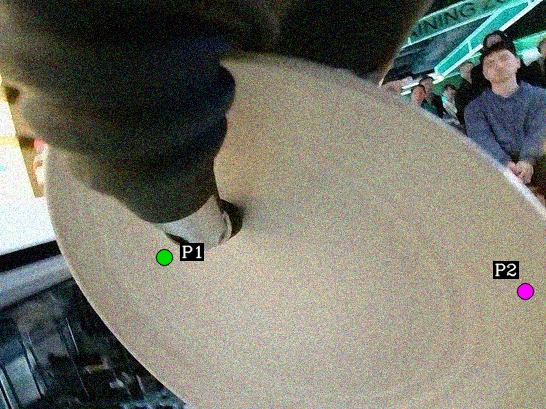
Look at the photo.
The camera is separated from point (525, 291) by 72 mm.
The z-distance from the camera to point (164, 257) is 142 mm.
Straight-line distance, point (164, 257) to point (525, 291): 140 mm.
